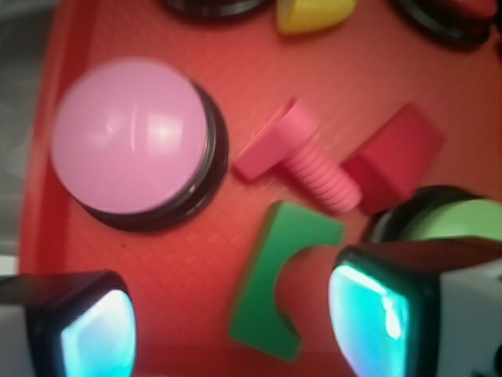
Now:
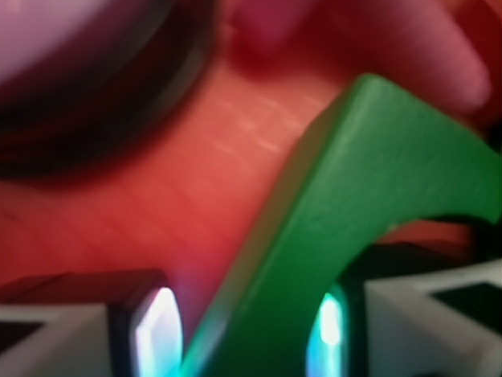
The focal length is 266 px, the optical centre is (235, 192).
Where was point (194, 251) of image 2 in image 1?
[211, 267]
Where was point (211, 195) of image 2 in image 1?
[220, 241]
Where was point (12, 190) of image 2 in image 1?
[124, 232]
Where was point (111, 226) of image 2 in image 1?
[172, 252]
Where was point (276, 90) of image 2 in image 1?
[256, 190]
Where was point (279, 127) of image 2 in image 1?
[256, 209]
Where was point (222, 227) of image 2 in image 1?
[225, 257]
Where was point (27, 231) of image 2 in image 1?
[130, 253]
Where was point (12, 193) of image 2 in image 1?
[124, 233]
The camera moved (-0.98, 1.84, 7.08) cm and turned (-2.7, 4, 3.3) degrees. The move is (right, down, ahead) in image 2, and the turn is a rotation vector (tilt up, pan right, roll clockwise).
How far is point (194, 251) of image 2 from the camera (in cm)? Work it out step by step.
Same point in image 1: (211, 267)
Lens distortion: small
With the camera's turn undone = (211, 267) rotated by (2.7, -4, -3.3) degrees = (197, 256)
Disparity in y = 256 - 251 = 5 px, too small to triangulate
Estimated depth ≈ 6.5 cm
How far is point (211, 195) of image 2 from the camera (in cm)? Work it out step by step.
Same point in image 1: (220, 241)
Lens distortion: small
With the camera's turn undone = (220, 241) rotated by (2.7, -4, -3.3) degrees = (204, 230)
Disparity in y = 230 - 195 = 35 px
Pixels from centre = 230 - 192 = 38 px
Depth = (focal length * move down - pixels from centre * move ahead) / disparity = (266 * 1.84 - 38 * 7.08) / 35 = (489.44 - 269.04) / 35 = 220.4 / 35 = 6.3 cm
